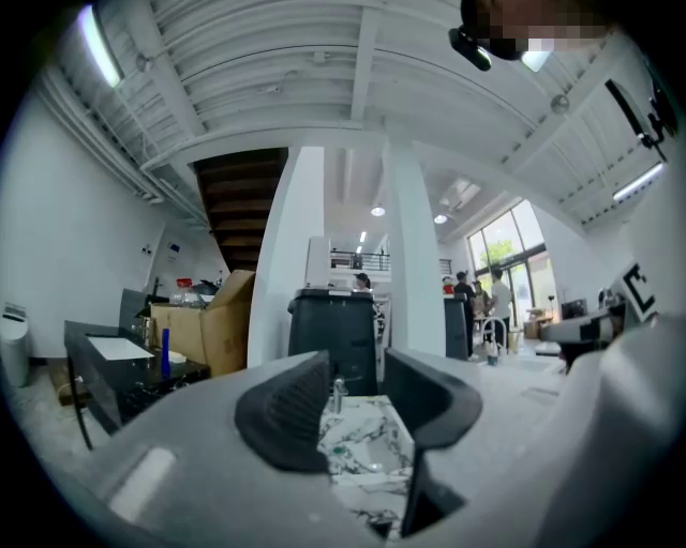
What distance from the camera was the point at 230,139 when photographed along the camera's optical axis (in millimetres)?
1099

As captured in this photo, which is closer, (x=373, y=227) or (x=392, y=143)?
(x=392, y=143)

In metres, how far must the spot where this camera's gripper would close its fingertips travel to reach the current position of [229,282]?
0.878

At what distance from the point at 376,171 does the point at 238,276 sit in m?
5.769

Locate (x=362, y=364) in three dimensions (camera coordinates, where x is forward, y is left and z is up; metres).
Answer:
(0.943, -0.089, -0.585)

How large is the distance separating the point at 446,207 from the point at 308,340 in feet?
22.499

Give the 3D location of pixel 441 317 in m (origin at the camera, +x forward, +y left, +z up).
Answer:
(0.755, -0.477, -0.232)

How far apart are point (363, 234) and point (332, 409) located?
664.1cm

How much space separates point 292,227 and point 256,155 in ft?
3.635

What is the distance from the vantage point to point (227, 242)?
82.42 inches

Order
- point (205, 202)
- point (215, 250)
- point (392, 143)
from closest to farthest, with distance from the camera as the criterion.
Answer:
1. point (392, 143)
2. point (205, 202)
3. point (215, 250)

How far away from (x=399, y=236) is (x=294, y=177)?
102.1 cm

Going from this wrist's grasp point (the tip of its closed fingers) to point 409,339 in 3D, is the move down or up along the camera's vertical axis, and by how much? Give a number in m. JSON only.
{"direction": "down", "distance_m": 0.273}

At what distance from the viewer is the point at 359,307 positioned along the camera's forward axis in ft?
3.423

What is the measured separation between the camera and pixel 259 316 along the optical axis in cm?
89.4

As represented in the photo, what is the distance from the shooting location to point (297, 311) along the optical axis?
95.6cm

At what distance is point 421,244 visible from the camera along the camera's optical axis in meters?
0.852

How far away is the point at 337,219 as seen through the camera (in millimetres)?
6370

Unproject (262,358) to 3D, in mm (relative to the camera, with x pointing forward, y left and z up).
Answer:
(841, 522, -517)

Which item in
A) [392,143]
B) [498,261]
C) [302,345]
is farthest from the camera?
[498,261]

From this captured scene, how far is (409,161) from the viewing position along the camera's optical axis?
3.395ft

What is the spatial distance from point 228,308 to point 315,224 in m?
1.949

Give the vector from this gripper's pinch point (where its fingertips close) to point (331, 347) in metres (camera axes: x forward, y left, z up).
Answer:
(0.807, 0.110, -0.397)

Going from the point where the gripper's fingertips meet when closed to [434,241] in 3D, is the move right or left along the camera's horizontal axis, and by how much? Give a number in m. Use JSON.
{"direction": "right", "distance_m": 0.491}

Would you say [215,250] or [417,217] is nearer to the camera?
[417,217]

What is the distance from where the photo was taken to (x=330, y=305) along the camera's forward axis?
0.990m
